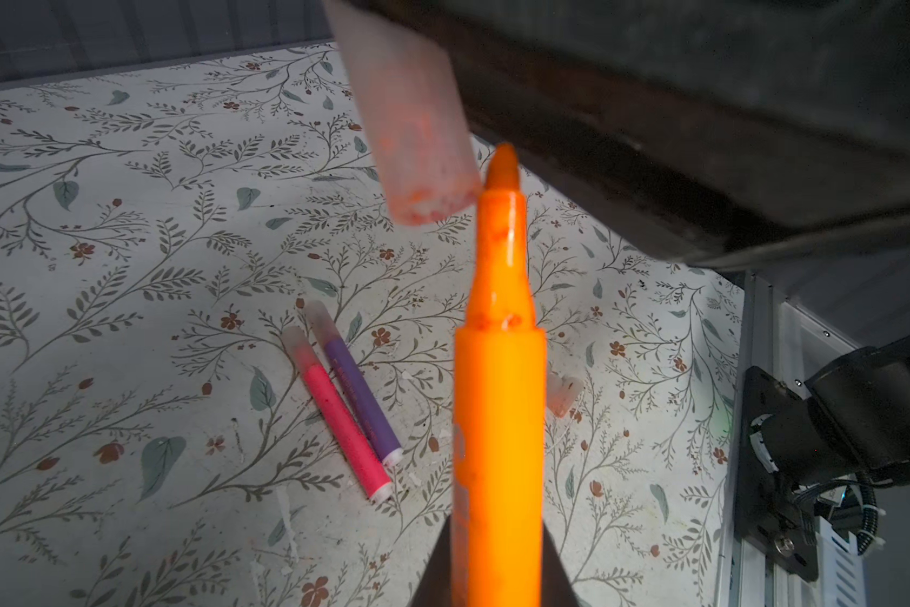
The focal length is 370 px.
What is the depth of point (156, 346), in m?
0.24
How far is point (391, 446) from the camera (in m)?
0.24
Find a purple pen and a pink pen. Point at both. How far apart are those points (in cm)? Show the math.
Purple pen: pixel (373, 422), depth: about 24.8 cm
Pink pen: pixel (366, 465), depth: about 23.2 cm
Offset in the image plane: about 2.1 cm
Depth offset = 24.8 - 23.2 = 1.6 cm
Total distance = sqrt(offset in the image plane^2 + depth offset^2) = sqrt(2.1^2 + 1.6^2) = 2.6 cm
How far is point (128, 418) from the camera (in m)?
0.22
